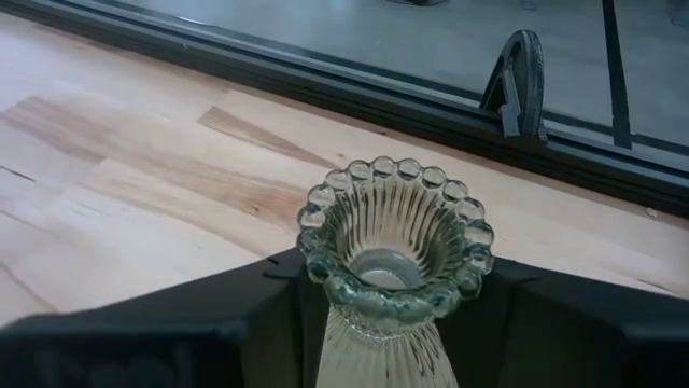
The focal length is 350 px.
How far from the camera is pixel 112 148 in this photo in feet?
0.68

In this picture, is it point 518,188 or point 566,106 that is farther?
point 566,106

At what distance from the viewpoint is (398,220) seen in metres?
0.09

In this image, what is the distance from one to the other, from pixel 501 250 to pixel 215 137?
175 millimetres

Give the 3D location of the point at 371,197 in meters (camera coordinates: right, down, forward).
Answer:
(0.007, 0.001, 0.092)

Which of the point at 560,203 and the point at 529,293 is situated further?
the point at 560,203

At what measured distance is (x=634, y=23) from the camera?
2.24 metres

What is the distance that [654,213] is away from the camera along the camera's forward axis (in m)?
0.19

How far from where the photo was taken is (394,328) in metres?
0.07

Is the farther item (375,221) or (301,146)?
(301,146)

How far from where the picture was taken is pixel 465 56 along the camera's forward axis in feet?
5.87

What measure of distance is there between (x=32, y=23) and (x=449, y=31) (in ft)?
6.64

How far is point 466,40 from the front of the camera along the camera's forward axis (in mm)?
1907

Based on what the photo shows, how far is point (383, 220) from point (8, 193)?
0.691 feet

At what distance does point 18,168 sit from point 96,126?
0.05 meters

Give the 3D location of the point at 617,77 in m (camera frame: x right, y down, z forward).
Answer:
(1.444, -0.626, 1.834)

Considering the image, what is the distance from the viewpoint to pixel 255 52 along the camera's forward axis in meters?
0.25
